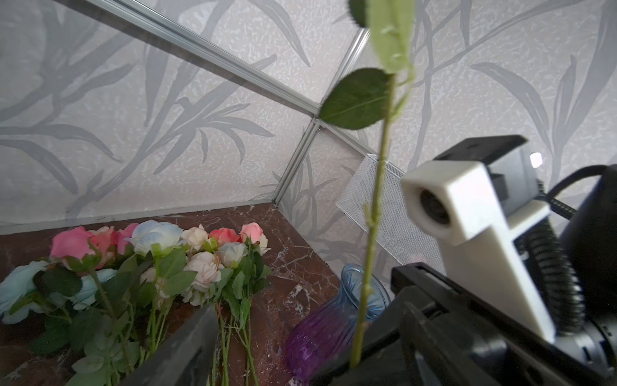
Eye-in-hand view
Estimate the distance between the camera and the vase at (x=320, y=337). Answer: 39.3 cm.
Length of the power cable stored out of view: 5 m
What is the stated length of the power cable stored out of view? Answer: The stated length of the power cable is 5 m.
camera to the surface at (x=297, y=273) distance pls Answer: 64.3 cm.
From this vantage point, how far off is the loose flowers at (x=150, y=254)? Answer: 37.7 cm.
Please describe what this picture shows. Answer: A robotic gripper holds a green leafy stem above a dark reddish marbled surface, with artificial-looking flowers on the left, a purple and blue vase near the centre, and leaf-patterned walls behind.
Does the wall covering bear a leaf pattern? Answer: Yes, it does.
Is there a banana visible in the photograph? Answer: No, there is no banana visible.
